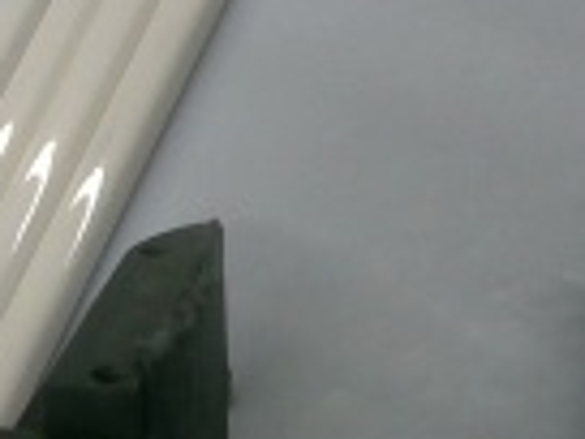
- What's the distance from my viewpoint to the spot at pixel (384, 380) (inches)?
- 4.3 inches
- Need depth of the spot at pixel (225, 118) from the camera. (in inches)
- 4.9 inches
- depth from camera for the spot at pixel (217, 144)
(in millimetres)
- 123 millimetres
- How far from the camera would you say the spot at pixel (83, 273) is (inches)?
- 4.5 inches
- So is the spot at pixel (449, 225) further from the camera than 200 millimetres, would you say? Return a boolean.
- false
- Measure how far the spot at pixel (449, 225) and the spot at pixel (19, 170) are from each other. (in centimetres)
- 5.5 centimetres
